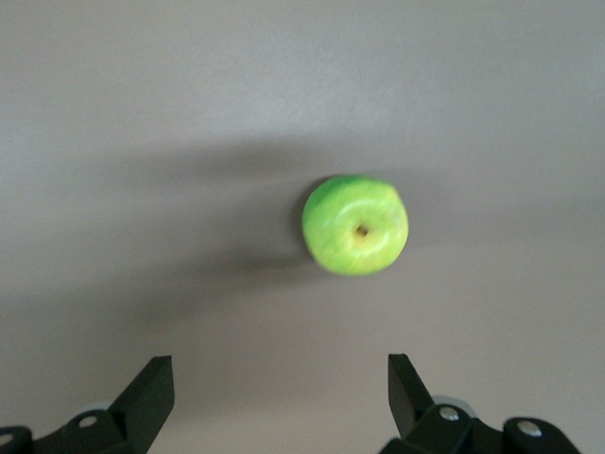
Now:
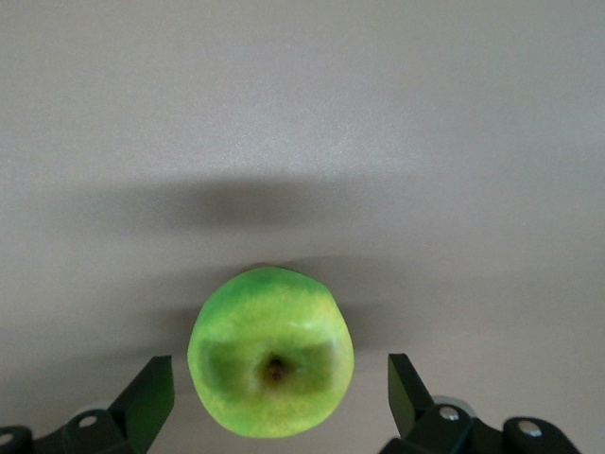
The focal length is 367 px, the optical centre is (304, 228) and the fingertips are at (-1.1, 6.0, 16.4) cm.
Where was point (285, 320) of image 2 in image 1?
[370, 199]
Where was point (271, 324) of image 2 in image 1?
[361, 201]
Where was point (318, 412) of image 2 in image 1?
[388, 256]
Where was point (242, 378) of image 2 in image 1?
[344, 235]
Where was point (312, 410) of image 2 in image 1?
[386, 254]
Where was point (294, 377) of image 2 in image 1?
[374, 234]
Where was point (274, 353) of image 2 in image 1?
[363, 219]
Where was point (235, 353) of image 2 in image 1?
[341, 219]
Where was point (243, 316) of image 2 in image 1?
[344, 197]
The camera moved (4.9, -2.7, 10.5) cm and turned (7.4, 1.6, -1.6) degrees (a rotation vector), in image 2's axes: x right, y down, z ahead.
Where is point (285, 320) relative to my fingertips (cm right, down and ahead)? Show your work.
Match in image 1: (370, 199)
Lens distortion: small
Without the rotation = (370, 199) rotated by (-7.4, -1.6, 1.6) degrees = (359, 248)
Shift in x = 359 - 285 = 74 px
Pixels from centre = 359 - 304 = 55 px
Depth = (focal length × move right - pixels from centre × move ahead) / shift = (367 × 4.9 - 55 × 10.5) / 74 = (1798.3 - 577.5) / 74 = 1220.8 / 74 = 16.5 cm
Right of the camera = (x - centre x) × depth / focal length = (285 - 304) × 16.5 / 367 = -0.9 cm
Down from the camera = (y - centre y) × depth / focal length = (320 - 228) × 16.5 / 367 = 4.1 cm
From the fingertips = (right, down, depth) - fingertips = (-0.9, 4.1, 16.5) - (-1.1, 6.0, 16.4) = (0.2, -1.9, 0.1) cm
Between the fingers? maybe
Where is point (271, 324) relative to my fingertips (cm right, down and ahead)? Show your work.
Match in image 1: (361, 201)
Lens distortion: small
Without the rotation = (361, 201) rotated by (-7.4, -1.6, 1.6) degrees = (351, 250)
Shift in x = 351 - 271 = 80 px
Pixels from centre = 351 - 304 = 47 px
Depth = (focal length × move right - pixels from centre × move ahead) / shift = (367 × 4.9 - 47 × 10.5) / 80 = (1798.3 - 493.5) / 80 = 1304.8 / 80 = 16.3 cm
Right of the camera = (x - centre x) × depth / focal length = (271 - 304) × 16.3 / 367 = -1.5 cm
Down from the camera = (y - centre y) × depth / focal length = (324 - 228) × 16.3 / 367 = 4.3 cm
From the fingertips = (right, down, depth) - fingertips = (-1.5, 4.3, 16.3) - (-1.1, 6.0, 16.4) = (-0.4, -1.7, -0.1) cm
Between the fingers? maybe
